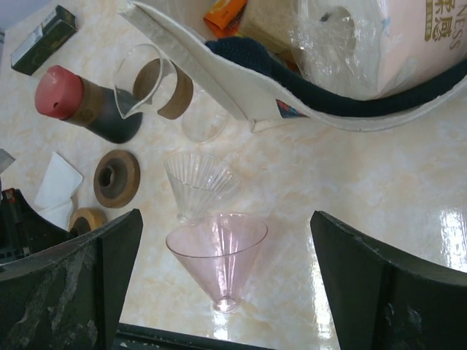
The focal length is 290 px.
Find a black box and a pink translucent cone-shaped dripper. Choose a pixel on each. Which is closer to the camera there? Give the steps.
Black box: at (57, 28), depth ≈ 59.8 cm
Pink translucent cone-shaped dripper: at (216, 249), depth ≈ 38.1 cm
Depths: 38.1 < 59.8
Closer to the camera: pink translucent cone-shaped dripper
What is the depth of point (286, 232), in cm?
34.0
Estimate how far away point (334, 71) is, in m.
0.22
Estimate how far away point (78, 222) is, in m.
0.49
